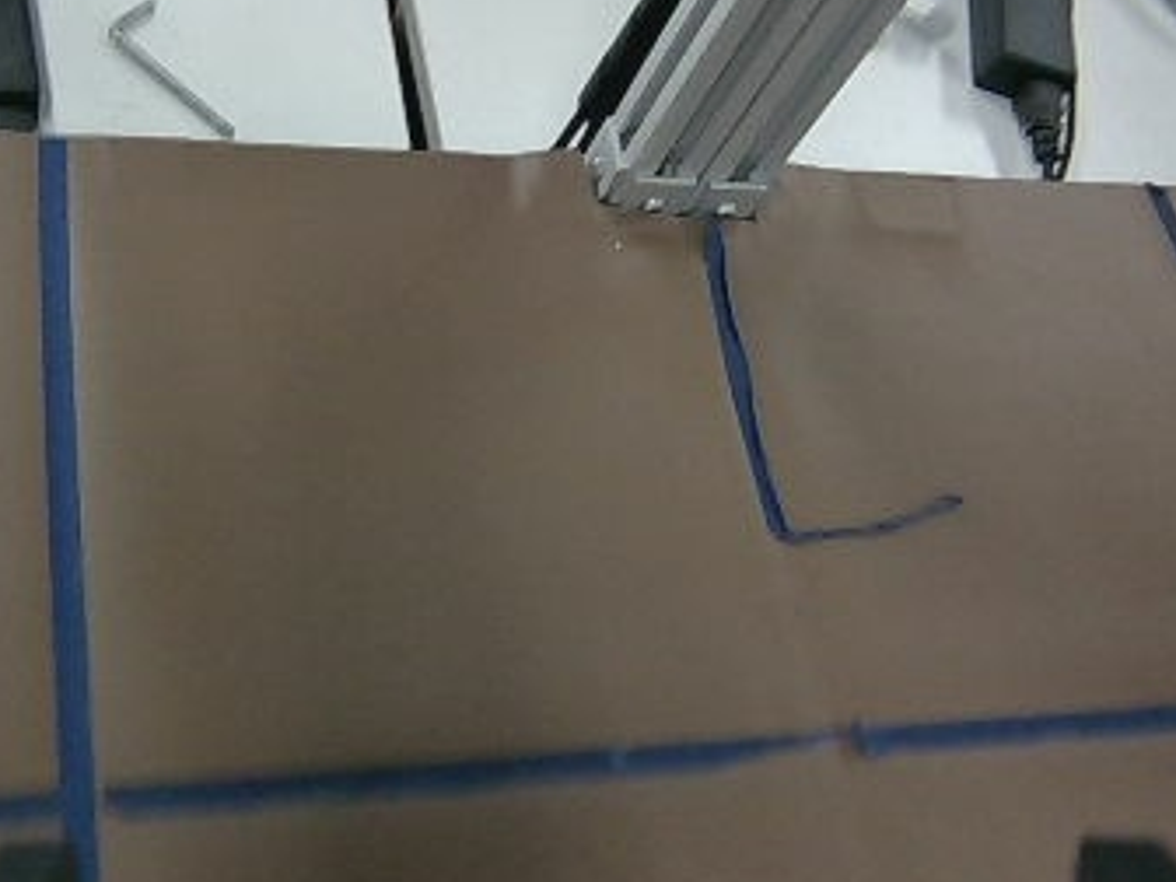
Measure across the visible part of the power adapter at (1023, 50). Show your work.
Physical span ≈ 5.0 cm
Edges: (975, 54), (1073, 47)
Span in the image = √((1073 − 975)² + (54 − 47)²) = 98 px
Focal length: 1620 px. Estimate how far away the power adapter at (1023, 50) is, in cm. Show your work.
Distance from the camera = focal length × physical span ÷ span in the image = 1620 × 5.0 ÷ 98 = 82.7 cm
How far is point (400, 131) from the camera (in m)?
0.71
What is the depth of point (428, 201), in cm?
60.5
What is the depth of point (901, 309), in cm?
64.6
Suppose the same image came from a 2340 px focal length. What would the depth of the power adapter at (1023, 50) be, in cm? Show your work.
Distance from the camera = focal length × physical span ÷ span in the image = 2340 × 5.0 ÷ 98 = 119.4 cm
